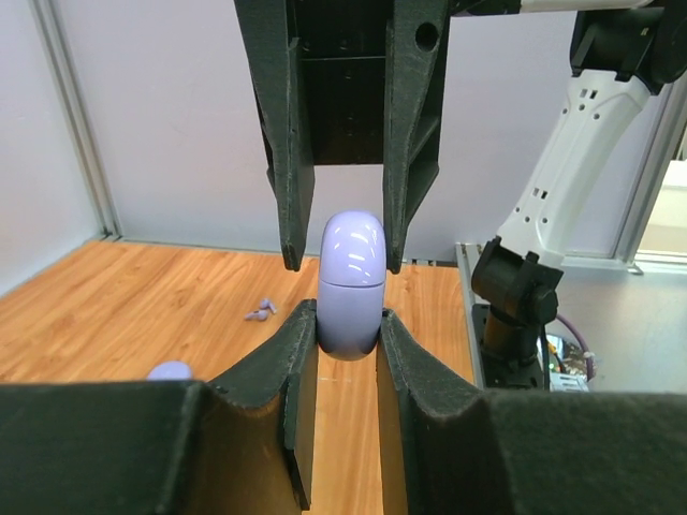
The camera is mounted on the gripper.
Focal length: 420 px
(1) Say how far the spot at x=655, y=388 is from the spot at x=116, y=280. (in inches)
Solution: It comes to 30.6 in.
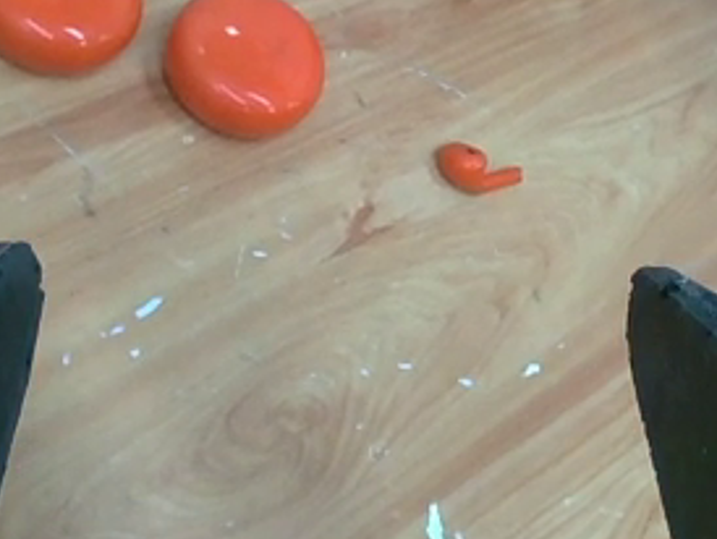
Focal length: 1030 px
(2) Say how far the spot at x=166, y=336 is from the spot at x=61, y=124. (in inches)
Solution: It comes to 2.6 in.
